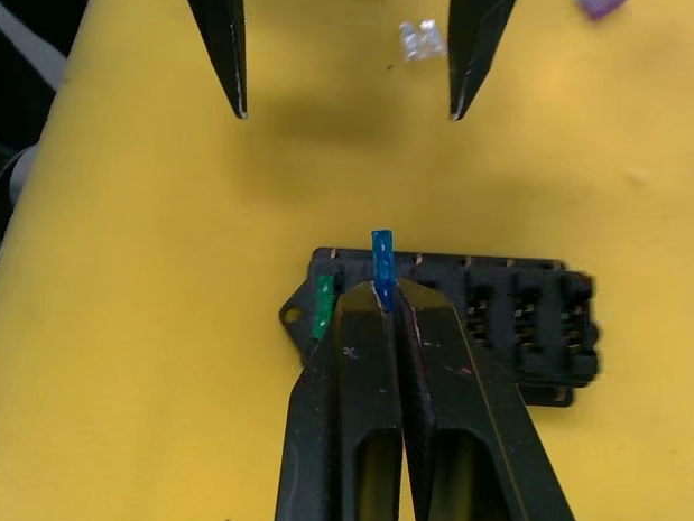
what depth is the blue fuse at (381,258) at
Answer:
9.5 centimetres
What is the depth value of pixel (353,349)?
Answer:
6.8 centimetres
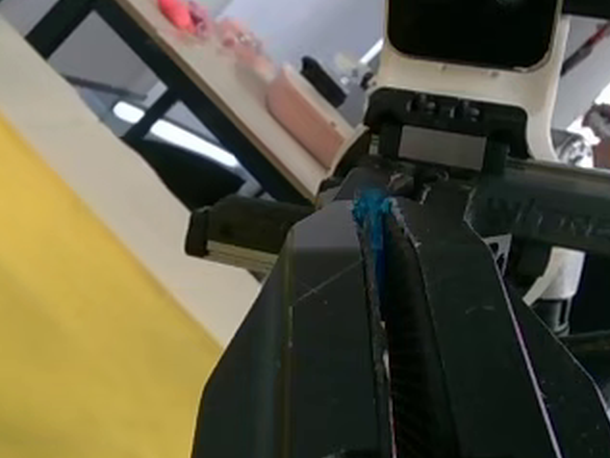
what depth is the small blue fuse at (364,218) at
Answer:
9.0 centimetres
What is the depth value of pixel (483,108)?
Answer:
17.0 centimetres
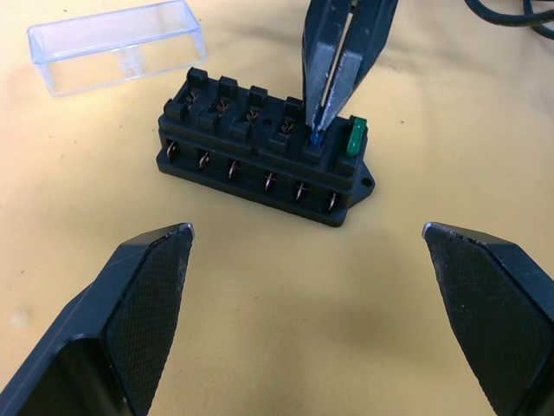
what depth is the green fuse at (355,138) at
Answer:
13.5 centimetres
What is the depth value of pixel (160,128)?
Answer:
14.9 centimetres
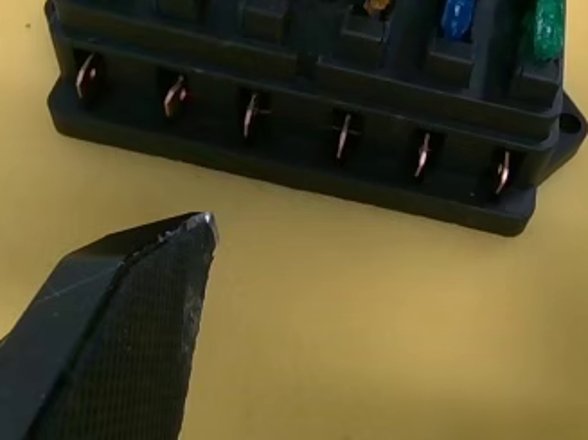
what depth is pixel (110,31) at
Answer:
12.8 centimetres
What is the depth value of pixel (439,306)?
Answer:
12.9 centimetres
